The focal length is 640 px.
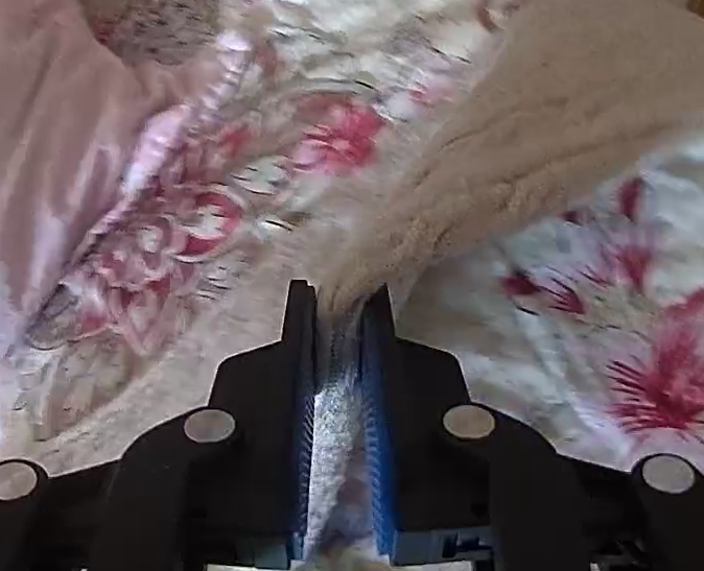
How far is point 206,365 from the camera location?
0.583 feet

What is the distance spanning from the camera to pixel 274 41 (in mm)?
231

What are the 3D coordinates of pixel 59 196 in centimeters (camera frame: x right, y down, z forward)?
(-11.5, -3.1, 23.2)

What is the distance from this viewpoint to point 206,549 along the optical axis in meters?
0.073

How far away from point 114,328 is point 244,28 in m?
0.133

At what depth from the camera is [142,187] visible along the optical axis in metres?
0.241

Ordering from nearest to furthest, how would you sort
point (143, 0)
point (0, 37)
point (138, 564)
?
point (138, 564), point (0, 37), point (143, 0)

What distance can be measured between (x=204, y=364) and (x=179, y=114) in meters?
0.113

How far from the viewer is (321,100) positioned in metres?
0.197

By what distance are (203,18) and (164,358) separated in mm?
169

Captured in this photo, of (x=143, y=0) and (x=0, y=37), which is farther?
(x=143, y=0)

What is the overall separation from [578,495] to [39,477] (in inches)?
2.55

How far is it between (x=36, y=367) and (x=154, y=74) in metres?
0.135

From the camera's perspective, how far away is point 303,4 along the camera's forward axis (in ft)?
0.747

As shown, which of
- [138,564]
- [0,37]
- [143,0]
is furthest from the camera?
[143,0]

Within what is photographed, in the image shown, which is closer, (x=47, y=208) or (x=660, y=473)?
(x=660, y=473)

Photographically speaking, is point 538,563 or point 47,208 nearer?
point 538,563

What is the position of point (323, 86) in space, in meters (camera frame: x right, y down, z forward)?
(-0.009, -0.064, 0.200)

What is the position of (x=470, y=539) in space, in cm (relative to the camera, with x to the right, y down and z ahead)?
(1.4, 3.2, 7.5)

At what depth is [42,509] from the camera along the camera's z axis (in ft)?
0.232

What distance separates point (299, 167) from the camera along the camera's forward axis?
190 mm

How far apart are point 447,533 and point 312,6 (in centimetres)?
20.2

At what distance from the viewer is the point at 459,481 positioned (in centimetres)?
8.0
